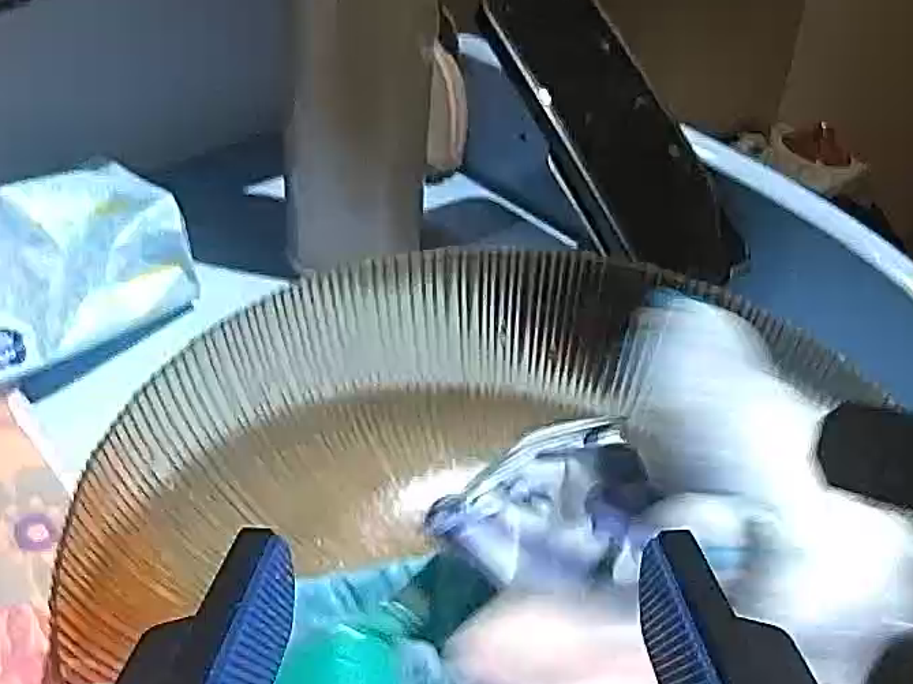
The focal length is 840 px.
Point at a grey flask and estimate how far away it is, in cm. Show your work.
Location: (366, 78)
Edges: (290, 63), (433, 63)
Size in pixels = 433 - 290 = 143 px
Physical size ~ 6.4 cm
Depth = focal length * physical size / size in pixels = 840 * 6.4 / 143 = 37.6 cm
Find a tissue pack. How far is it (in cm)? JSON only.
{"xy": [32, 276], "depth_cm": 32.1}
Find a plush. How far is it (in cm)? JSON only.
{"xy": [741, 556], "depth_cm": 16.9}
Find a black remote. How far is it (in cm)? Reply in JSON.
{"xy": [605, 133], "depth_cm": 36.6}
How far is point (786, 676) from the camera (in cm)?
8.1
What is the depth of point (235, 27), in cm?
48.3
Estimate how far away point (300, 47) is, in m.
0.351
